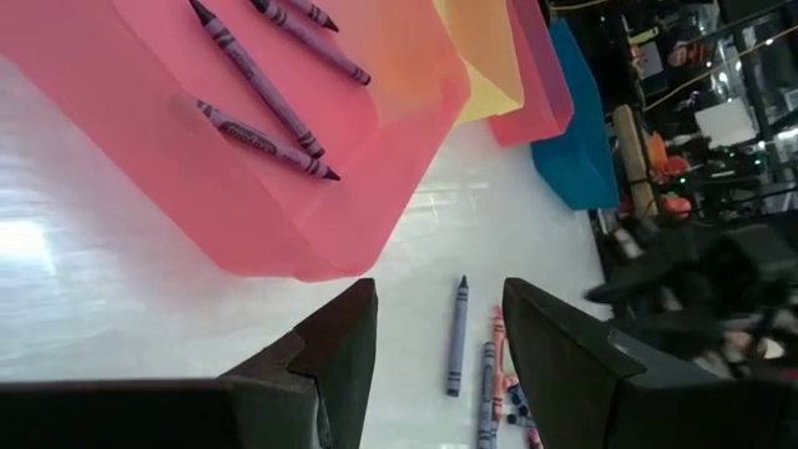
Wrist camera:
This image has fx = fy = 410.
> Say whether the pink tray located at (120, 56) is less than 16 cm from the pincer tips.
Yes.
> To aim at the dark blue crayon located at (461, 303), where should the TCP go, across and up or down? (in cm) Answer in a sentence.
Go 3.6 cm right and 10.9 cm down.
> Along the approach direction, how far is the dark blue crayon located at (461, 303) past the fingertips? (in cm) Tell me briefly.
About 18.3 cm, forward only.
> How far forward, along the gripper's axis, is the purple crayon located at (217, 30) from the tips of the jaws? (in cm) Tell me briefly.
The purple crayon located at (217, 30): 10.6 cm.
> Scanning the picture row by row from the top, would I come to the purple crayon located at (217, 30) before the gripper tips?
Yes.
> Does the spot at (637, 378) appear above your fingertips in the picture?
No.
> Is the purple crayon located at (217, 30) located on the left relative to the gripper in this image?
Yes.
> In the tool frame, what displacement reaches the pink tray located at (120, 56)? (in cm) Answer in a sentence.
It's 8.5 cm left, 6.2 cm up and 1.8 cm forward.
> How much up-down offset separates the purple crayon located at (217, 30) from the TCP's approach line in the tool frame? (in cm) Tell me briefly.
Just 7.8 cm up.
